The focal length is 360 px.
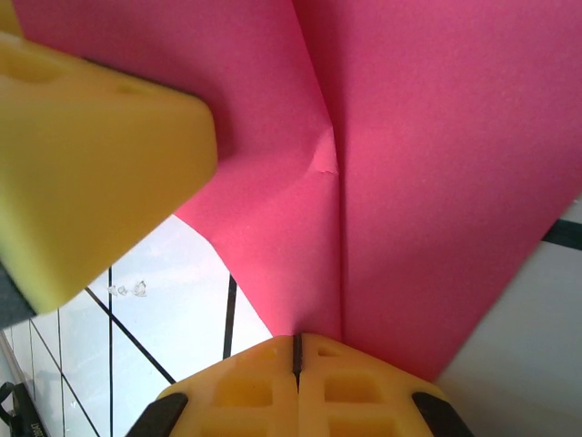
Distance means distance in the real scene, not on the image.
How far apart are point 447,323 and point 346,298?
0.91 inches

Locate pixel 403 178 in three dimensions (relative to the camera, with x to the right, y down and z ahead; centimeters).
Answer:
(2.2, -0.8, 6.9)

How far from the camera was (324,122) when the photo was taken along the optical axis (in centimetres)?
7.5

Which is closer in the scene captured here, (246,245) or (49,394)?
(246,245)

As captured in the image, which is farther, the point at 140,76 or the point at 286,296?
the point at 286,296

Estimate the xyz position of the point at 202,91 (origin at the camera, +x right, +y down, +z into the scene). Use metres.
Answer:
(-0.016, -0.024, 0.066)

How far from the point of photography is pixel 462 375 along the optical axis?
6.8cm

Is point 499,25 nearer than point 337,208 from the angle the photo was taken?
Yes

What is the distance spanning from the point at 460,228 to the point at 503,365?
2.5 centimetres

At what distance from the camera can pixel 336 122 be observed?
7.5 centimetres

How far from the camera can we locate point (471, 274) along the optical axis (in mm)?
64

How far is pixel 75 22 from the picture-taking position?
5.6 centimetres

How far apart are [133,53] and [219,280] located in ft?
0.250

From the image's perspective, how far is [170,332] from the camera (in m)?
0.148

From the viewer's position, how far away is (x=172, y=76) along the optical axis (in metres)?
0.064

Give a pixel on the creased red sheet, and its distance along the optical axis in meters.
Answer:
(436, 182), 0.065 meters

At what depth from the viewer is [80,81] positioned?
0.168 feet
